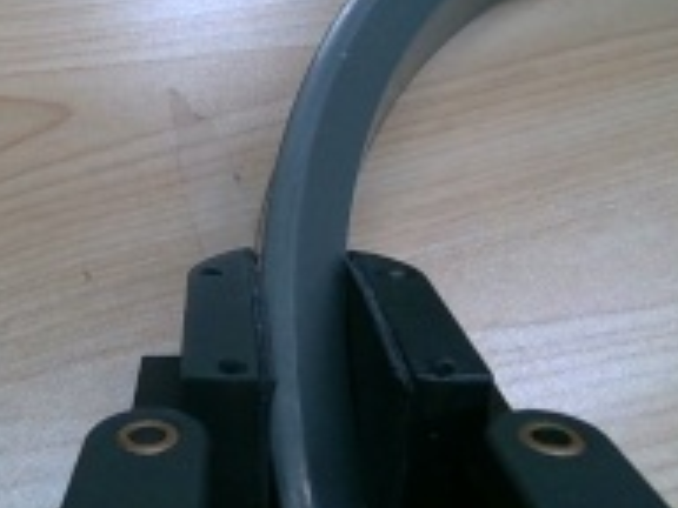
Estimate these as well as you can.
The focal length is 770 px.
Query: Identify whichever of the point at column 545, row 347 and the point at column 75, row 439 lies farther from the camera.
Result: The point at column 545, row 347
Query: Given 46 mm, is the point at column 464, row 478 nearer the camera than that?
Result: No
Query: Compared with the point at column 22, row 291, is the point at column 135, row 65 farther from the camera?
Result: Yes
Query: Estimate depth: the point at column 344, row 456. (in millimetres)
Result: 88 mm
